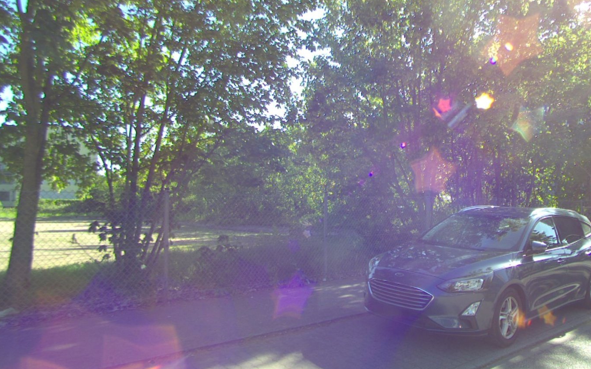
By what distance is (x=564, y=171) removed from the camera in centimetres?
1624

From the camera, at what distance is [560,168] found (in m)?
15.9

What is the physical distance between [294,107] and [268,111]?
1320 mm

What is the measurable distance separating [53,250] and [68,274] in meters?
9.12

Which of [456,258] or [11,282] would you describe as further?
[11,282]

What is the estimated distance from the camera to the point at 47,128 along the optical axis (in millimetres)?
7127

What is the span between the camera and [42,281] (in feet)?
21.7

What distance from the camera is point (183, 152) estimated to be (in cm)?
811

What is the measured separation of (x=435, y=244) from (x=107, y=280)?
4.88 m

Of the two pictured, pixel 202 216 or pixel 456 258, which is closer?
pixel 456 258

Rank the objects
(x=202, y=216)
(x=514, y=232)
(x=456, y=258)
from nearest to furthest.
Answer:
(x=456, y=258) < (x=514, y=232) < (x=202, y=216)

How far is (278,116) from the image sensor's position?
803 centimetres

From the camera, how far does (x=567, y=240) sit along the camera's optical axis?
5.57m

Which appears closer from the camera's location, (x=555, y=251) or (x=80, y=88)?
(x=555, y=251)

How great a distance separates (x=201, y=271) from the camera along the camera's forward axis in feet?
23.7

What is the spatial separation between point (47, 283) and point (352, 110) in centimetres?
709

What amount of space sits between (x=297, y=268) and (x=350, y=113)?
4.96 meters

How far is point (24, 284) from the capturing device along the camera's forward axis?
593 centimetres

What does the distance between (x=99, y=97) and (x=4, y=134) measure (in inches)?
64.9

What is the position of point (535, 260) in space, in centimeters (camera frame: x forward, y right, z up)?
(482, 282, -86)

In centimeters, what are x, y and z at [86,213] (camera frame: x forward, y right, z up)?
(6815, -3123, -431)

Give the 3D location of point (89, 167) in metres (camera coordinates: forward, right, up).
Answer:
(8.20, -3.69, 0.30)

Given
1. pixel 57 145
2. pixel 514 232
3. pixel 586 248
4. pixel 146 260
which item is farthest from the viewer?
pixel 57 145
